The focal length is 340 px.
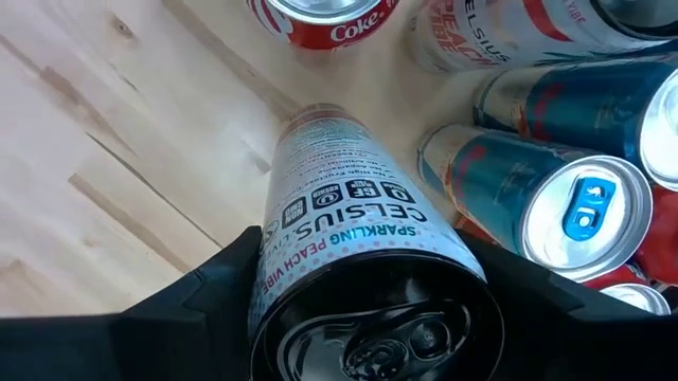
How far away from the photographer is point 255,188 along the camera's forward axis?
0.302 metres

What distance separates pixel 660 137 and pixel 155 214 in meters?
0.331

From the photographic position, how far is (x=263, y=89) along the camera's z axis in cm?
28.0

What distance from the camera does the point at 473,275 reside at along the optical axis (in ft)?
0.228

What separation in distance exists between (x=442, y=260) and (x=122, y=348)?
53 mm

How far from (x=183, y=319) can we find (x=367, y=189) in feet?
0.157

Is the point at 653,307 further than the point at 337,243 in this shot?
Yes

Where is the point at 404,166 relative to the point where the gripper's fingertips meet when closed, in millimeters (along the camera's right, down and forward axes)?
(40, -36, 150)

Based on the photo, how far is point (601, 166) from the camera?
4.95 inches

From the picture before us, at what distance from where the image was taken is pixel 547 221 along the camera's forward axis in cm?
13.0

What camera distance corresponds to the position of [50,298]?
0.316 meters

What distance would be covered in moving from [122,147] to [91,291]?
0.142 metres

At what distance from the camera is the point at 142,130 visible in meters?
0.282

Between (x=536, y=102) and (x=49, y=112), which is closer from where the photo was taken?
(x=536, y=102)

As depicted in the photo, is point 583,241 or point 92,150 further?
point 92,150

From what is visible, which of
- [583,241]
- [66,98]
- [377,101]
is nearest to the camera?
[583,241]

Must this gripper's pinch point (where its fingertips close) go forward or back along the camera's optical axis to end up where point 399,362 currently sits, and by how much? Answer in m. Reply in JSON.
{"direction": "back", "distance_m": 0.033}

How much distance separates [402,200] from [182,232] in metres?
0.275

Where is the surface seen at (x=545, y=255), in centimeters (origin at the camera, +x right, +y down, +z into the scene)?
(8.1, 2.6, 13.4)

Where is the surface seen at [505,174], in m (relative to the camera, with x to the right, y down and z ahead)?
(0.071, -0.007, 0.145)

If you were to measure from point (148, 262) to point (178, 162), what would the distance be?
100 millimetres

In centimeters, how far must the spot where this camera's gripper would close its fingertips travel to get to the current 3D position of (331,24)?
7.6

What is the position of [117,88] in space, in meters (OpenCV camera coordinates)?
(-0.174, -0.080, 0.272)

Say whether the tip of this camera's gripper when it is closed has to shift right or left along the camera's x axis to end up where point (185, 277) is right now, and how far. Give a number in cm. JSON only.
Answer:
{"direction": "left", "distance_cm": 4.2}

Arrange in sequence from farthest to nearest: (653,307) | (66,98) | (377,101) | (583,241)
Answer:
(66,98) → (377,101) → (653,307) → (583,241)

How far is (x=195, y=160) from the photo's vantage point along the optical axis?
292 millimetres

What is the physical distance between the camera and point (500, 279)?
0.077 meters
